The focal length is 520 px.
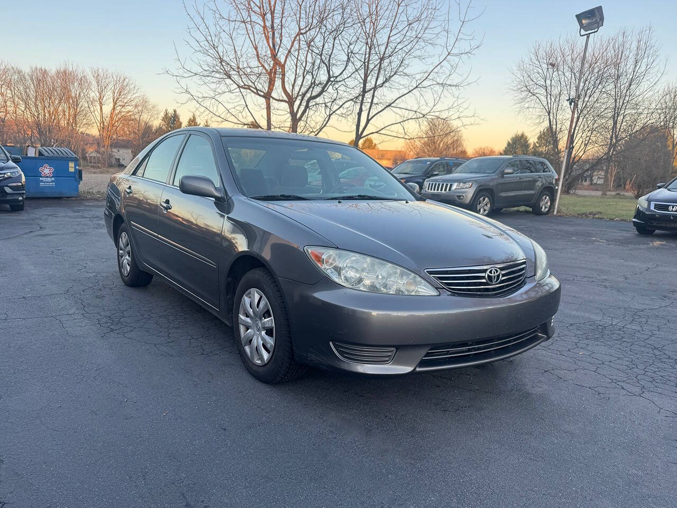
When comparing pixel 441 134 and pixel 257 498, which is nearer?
pixel 257 498

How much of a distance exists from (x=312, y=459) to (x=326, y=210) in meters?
1.55

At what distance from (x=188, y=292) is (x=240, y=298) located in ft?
3.11

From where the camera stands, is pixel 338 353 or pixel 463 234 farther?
pixel 463 234

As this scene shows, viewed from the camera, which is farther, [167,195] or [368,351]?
[167,195]

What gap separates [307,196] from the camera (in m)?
3.77

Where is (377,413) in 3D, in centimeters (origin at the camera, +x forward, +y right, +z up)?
(286, 21, -88)

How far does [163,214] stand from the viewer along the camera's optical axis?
4348mm

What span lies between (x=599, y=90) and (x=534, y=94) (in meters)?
2.86

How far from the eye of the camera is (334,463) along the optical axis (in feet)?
7.80

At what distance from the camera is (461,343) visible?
2738 millimetres

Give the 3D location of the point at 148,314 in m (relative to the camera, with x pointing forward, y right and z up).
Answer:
(4.53, -1.65, -0.52)

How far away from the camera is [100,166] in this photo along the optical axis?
6581 centimetres

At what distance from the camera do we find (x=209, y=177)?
3916 millimetres

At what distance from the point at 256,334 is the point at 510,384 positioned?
1608 mm

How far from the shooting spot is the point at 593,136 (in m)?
24.7

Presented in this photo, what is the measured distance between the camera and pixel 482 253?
3010mm

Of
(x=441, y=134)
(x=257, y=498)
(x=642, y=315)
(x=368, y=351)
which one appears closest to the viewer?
(x=257, y=498)

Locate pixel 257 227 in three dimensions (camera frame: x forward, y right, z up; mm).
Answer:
(3182, -495, 160)

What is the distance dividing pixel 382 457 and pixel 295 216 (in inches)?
57.0

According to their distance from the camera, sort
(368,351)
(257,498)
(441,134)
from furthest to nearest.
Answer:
(441,134), (368,351), (257,498)

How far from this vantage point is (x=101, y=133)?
209 feet

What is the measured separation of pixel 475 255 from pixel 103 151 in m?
69.9
